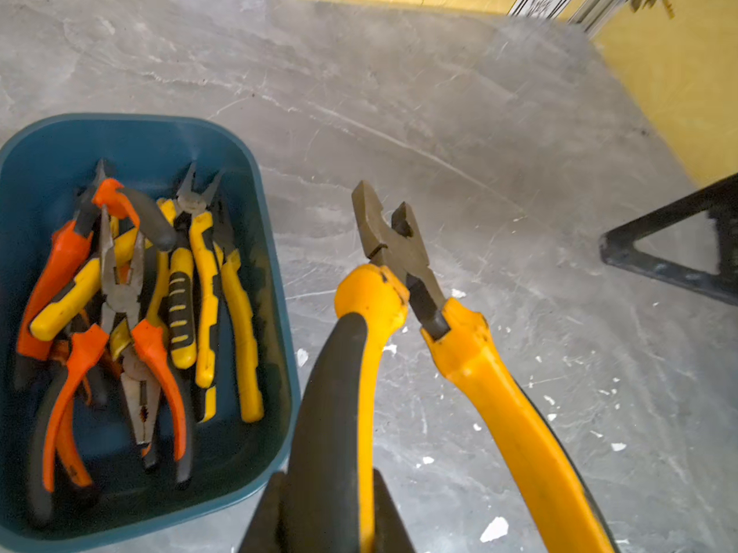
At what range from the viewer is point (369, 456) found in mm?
79

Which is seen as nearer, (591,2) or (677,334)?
(677,334)

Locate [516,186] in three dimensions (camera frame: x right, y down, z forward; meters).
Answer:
(0.169, -0.100, 0.486)

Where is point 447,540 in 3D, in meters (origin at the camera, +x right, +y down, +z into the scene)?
(0.054, 0.178, 0.293)

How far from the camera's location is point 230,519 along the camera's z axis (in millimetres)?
243

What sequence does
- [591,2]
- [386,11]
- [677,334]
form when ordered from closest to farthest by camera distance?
[677,334]
[386,11]
[591,2]

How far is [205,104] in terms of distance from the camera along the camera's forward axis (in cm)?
36.4

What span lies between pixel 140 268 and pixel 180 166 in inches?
4.40

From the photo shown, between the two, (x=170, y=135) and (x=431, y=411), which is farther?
(x=431, y=411)

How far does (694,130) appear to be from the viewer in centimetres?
68.7

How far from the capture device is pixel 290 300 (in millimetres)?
321

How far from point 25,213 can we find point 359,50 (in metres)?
0.402

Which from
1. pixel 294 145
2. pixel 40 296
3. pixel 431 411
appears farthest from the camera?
pixel 294 145

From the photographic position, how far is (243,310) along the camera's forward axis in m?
0.283

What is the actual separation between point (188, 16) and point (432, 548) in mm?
522

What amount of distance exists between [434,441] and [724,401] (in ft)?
1.160

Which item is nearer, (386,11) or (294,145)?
(294,145)

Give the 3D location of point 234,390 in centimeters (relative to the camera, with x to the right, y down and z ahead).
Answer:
(-9.9, 7.7, 27.3)

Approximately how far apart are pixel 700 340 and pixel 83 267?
2.022ft

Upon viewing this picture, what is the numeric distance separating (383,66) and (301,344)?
1.163 ft

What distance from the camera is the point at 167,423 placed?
233 mm

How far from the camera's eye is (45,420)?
0.173 meters

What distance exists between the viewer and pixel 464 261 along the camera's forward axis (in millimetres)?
407
